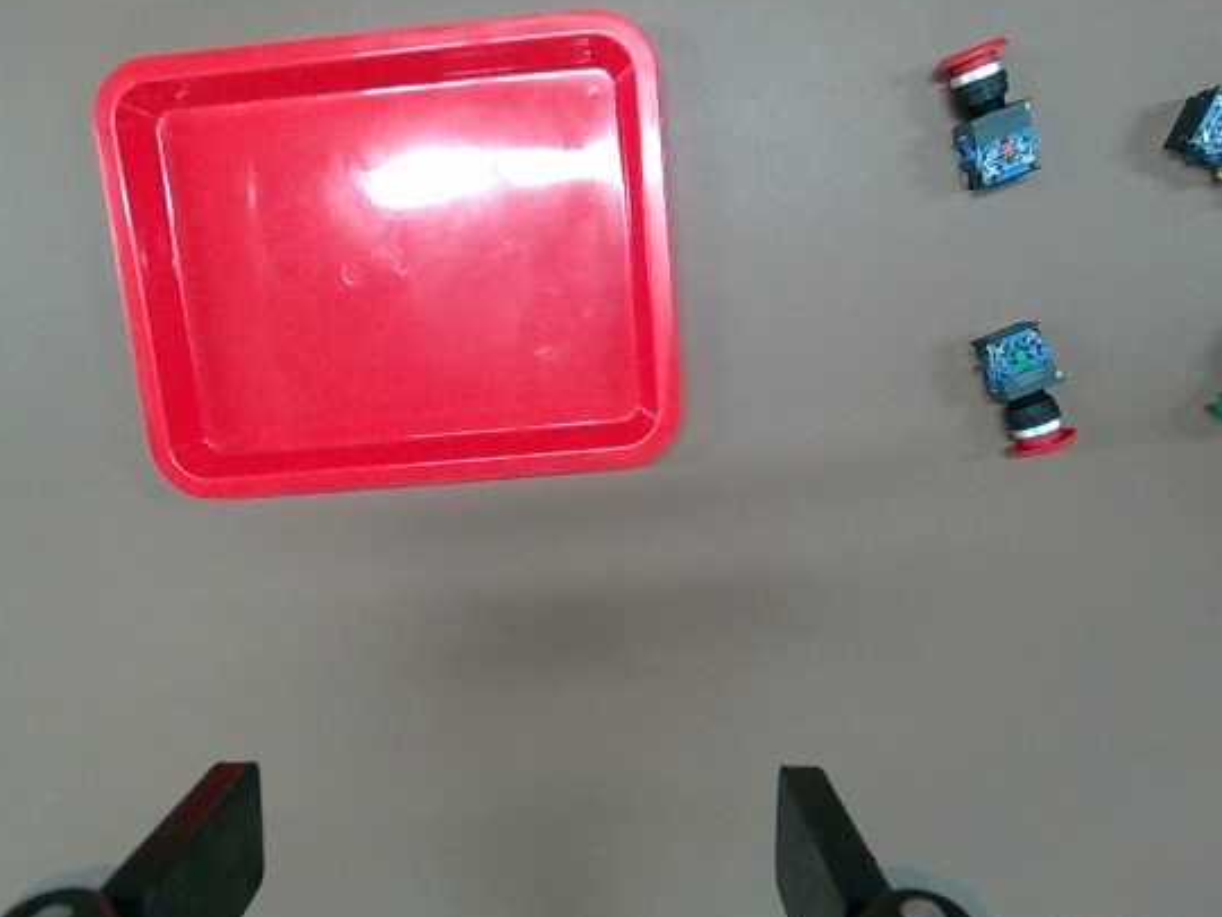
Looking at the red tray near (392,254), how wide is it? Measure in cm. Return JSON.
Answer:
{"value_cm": 33.2}
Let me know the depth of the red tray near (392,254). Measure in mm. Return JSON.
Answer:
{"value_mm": 545}
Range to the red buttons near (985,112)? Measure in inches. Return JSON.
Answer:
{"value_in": 19.8}
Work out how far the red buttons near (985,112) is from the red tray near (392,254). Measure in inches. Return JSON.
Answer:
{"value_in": 14.2}
